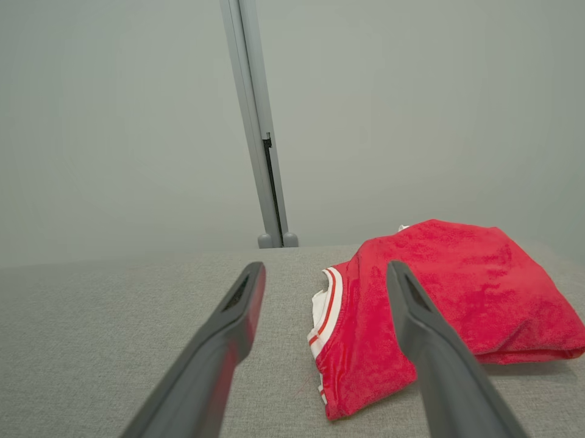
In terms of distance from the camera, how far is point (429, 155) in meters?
0.683

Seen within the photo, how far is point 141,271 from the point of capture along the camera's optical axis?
48.8cm

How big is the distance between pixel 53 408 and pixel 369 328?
0.929ft

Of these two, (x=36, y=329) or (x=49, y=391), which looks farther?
(x=36, y=329)

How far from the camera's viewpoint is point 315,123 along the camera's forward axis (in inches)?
27.16

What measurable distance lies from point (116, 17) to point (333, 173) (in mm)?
579

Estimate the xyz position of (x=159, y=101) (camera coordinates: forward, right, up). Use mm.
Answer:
(717, -306, 272)

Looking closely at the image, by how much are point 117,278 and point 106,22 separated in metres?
0.563

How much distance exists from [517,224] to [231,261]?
28.27 inches

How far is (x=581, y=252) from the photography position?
72.8cm

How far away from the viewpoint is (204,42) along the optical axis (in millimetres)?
654

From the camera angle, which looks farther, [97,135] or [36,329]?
[97,135]

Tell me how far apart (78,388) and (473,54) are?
815mm

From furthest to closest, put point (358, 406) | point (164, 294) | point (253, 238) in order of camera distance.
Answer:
point (253, 238), point (164, 294), point (358, 406)

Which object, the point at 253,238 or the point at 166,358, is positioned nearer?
the point at 166,358

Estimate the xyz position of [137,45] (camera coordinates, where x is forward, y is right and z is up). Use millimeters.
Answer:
(671, -339, 381)

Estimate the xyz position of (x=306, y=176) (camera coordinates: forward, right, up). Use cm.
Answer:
(74.7, 3.4, 10.5)

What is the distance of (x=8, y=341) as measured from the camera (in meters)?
0.373

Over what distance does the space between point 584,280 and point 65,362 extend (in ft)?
1.903

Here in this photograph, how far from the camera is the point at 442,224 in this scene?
0.315 m

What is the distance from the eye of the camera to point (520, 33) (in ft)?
1.818

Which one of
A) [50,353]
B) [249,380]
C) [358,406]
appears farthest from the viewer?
[50,353]

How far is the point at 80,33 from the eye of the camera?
67.4 centimetres
